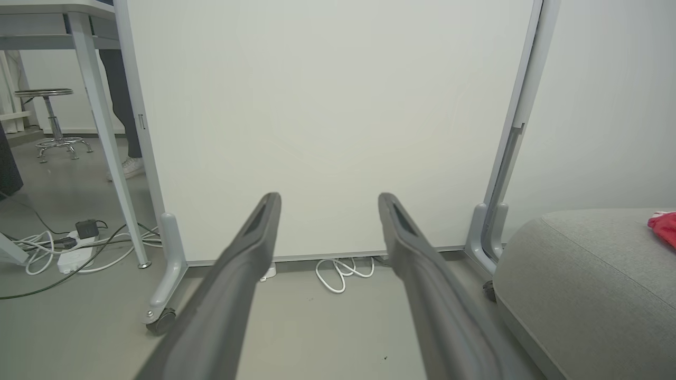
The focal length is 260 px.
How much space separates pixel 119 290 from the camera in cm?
75.2

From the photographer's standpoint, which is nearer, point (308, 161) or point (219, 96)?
point (219, 96)

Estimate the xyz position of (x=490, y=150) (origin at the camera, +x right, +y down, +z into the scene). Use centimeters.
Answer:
(45.7, -9.7, 76.8)

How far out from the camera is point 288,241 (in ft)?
2.605

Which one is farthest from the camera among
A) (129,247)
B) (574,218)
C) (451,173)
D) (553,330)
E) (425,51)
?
(129,247)

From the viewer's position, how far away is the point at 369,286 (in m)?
0.811

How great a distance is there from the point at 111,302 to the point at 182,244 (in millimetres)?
256

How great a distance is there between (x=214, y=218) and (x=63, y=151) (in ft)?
8.538

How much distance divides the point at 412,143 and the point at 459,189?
0.231 metres

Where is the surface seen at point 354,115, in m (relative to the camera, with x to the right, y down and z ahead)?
(0.043, -0.176, 0.674)

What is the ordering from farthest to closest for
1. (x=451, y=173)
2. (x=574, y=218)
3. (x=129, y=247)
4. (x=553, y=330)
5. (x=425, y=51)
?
(x=129, y=247)
(x=451, y=173)
(x=425, y=51)
(x=574, y=218)
(x=553, y=330)

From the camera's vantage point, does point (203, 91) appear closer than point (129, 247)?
Yes

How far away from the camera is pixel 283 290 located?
0.782m

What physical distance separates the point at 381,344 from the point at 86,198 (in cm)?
171.6

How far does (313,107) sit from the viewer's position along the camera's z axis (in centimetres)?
65.3

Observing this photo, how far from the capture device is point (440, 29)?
2.041 ft

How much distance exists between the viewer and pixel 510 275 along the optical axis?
594 millimetres

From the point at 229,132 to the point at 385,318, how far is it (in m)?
0.645

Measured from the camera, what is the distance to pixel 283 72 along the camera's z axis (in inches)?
24.16

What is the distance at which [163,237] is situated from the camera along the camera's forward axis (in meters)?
0.717

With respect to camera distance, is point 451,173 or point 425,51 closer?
point 425,51

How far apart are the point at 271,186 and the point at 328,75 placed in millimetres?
329

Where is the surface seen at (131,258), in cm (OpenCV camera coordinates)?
(-73.5, 27.1, 88.9)
